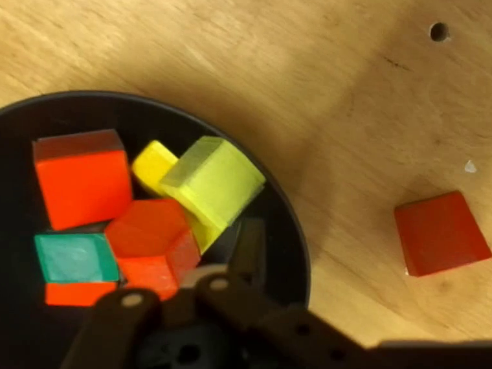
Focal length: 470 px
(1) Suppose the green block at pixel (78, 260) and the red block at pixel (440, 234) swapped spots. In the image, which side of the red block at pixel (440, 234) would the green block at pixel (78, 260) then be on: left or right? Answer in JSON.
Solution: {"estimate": "right"}
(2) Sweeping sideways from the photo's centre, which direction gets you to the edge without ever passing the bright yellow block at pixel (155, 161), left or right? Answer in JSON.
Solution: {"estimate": "right"}
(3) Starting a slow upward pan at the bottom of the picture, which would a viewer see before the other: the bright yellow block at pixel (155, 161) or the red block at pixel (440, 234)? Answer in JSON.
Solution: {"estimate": "the red block"}
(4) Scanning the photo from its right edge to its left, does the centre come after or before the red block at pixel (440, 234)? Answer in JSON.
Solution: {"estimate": "after"}
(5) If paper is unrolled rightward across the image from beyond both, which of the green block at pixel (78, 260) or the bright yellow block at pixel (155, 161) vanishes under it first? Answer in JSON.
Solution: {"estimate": "the green block"}
